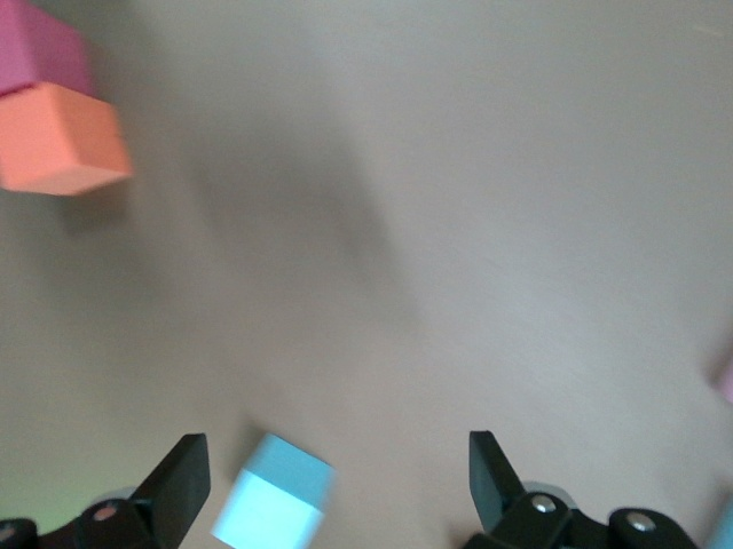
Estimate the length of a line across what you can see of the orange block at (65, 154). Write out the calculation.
True size ≈ 8.0 cm
Endpoints: (65, 88), (65, 193)
Size in pixels = 193 − 88 = 105 px
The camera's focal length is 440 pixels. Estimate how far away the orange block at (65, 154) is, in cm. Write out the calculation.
Distance from the camera = focal length × true size / size in pixels = 440 × 8.0 / 105 = 33.5 cm
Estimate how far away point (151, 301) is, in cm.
37.3
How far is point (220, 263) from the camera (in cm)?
36.3
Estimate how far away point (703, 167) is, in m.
0.314
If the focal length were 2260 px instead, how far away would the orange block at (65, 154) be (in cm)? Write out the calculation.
Distance from the camera = focal length × true size / size in pixels = 2260 × 8.0 / 105 = 172.2 cm
